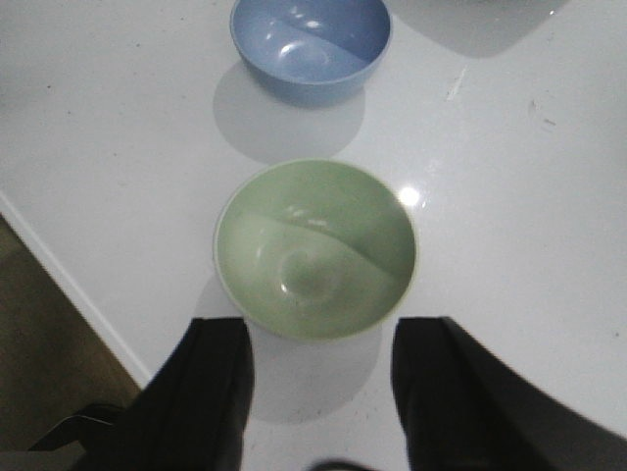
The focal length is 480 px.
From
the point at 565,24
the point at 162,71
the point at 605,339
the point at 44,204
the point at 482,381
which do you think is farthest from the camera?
the point at 565,24

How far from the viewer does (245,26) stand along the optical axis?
42.5cm

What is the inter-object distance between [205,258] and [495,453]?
0.318m

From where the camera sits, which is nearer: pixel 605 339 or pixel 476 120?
pixel 605 339

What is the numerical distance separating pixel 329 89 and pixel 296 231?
0.116 meters

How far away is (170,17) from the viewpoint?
0.480 m

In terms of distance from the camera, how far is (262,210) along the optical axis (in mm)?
350

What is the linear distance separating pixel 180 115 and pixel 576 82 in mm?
373

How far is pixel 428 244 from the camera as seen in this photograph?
0.384 meters

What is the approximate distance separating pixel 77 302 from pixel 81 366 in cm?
84.3

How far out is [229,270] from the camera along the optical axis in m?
0.316

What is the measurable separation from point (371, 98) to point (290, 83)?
101 mm

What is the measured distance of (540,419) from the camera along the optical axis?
0.074 metres

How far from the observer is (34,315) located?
112.8cm

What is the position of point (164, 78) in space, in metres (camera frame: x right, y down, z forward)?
(-0.135, -0.134, 0.446)

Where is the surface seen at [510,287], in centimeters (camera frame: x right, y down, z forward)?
(15.4, 4.8, 37.1)

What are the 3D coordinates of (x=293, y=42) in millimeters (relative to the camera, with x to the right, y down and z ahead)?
(-16, -176, 472)

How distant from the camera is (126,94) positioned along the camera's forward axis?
0.436 metres

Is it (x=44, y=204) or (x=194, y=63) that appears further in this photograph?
(x=194, y=63)

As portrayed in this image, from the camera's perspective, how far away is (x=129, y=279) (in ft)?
1.189

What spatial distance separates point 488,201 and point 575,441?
1.168 feet

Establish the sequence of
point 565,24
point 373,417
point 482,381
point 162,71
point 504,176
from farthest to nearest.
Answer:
1. point 565,24
2. point 162,71
3. point 504,176
4. point 373,417
5. point 482,381

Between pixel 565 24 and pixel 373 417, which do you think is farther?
pixel 565 24
